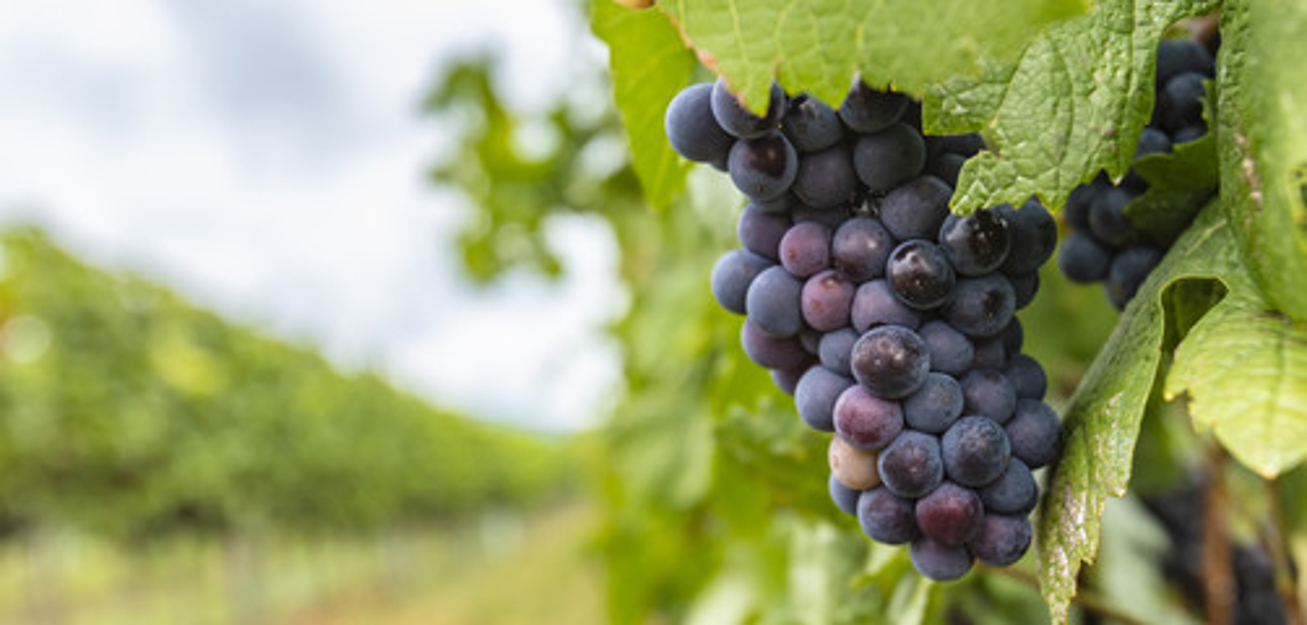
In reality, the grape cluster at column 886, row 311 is 6 centimetres wide.
